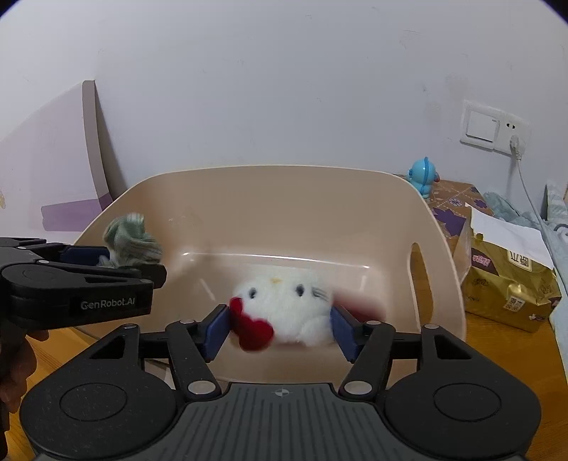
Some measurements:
Which lies at a shorter distance from the camera: the big beige plastic tub at pixel [284, 199] or the plain white wall at pixel [284, 89]? Reply in plain English.
That would be the big beige plastic tub.
